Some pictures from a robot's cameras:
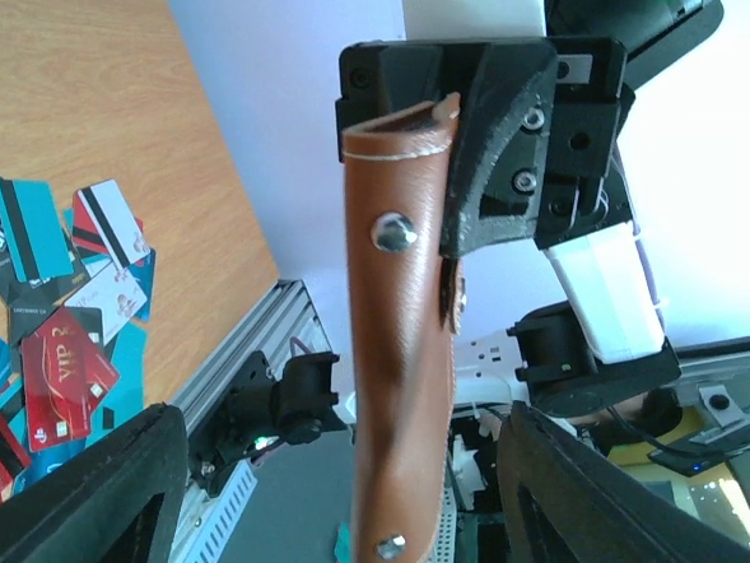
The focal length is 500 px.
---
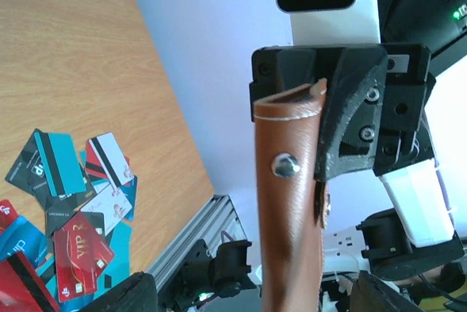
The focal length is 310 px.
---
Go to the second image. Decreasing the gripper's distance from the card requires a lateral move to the left.
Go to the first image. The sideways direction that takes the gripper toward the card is left.
